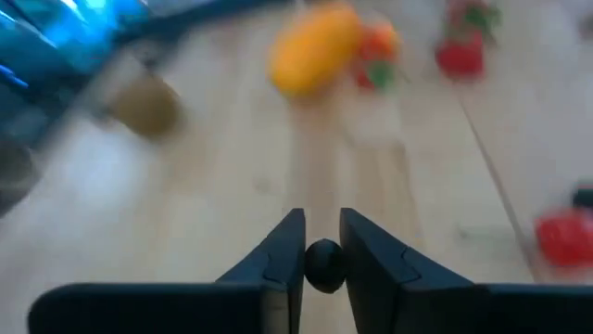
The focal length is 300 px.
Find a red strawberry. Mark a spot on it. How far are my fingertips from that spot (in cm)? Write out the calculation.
Where the fingertips would meet: pixel (326, 222), depth ≈ 11.0 cm
Red strawberry: pixel (460, 54), depth ≈ 21.3 cm
Ahead = object depth − fingertip depth = 21.3 − 11.0 = 10.3 cm
Right of the fingertips ≈ 10.5 cm
Down from the fingertips ≈ -10.2 cm
Total distance = √(ahead² + right² + down²) = √(10.3² + 10.5² + (-10.2)²) = 17.9 cm
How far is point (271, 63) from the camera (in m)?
0.25
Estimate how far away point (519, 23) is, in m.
0.25
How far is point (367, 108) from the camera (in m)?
0.24
